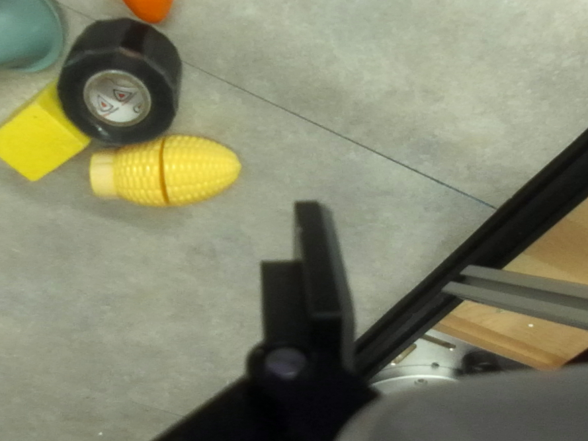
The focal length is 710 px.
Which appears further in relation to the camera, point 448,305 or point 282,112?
point 448,305

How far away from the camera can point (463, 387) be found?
8.2cm

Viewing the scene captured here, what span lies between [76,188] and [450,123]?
0.218m

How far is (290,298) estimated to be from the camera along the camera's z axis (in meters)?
0.127

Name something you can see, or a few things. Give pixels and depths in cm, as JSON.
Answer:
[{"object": "yellow toy corn cob", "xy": [165, 168], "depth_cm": 36.5}]

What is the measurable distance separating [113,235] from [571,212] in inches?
10.88

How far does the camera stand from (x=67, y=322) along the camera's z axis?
509 millimetres

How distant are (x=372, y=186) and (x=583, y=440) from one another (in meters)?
0.343

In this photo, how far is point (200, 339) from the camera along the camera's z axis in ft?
1.711

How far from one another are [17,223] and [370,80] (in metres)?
0.236

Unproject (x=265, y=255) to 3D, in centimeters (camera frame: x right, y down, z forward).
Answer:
(-1.8, 2.2, 45.7)

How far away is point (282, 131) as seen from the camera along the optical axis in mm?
387

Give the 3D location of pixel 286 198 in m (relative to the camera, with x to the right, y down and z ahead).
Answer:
(-0.004, -0.013, 0.422)

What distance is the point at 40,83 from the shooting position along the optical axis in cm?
36.3

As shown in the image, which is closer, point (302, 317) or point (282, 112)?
point (302, 317)

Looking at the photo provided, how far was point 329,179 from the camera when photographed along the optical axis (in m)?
0.411

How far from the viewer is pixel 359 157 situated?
0.399 metres

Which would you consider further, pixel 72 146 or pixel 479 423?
pixel 72 146
